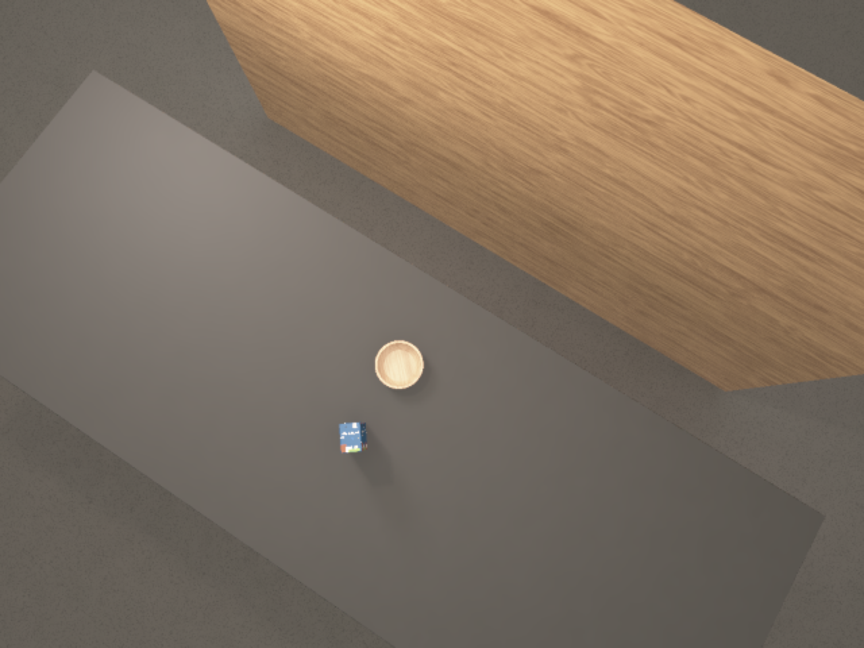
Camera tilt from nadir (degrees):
10
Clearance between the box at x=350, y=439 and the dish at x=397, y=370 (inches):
3
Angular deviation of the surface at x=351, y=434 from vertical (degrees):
90
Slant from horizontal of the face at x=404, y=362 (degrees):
0
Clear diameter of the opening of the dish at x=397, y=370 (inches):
3
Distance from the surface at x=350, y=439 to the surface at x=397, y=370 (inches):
7
